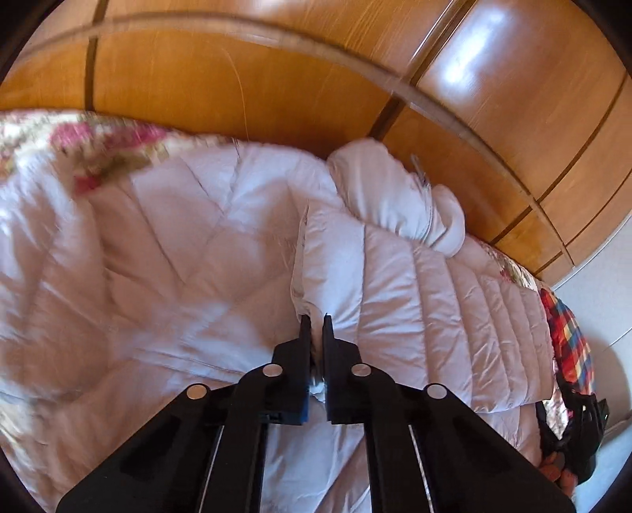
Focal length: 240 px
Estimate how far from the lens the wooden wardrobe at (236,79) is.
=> approximately 189 mm
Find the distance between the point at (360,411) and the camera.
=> approximately 60 mm
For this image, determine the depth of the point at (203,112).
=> approximately 212 mm
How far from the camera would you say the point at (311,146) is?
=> approximately 261 mm
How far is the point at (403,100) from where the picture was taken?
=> approximately 212 mm
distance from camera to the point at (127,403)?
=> approximately 69 mm
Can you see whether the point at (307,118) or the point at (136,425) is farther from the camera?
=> the point at (307,118)
